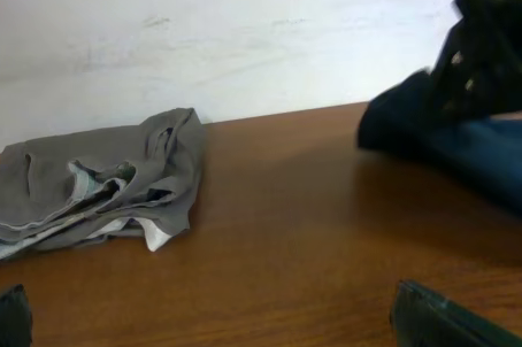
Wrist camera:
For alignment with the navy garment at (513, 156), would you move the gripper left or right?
Right.
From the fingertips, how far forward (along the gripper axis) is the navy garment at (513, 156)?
0.242 metres.
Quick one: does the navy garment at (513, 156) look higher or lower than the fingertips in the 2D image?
Higher.
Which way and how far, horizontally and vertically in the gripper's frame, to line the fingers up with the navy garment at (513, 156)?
Right: 0.278 metres, then down: 0.068 metres.
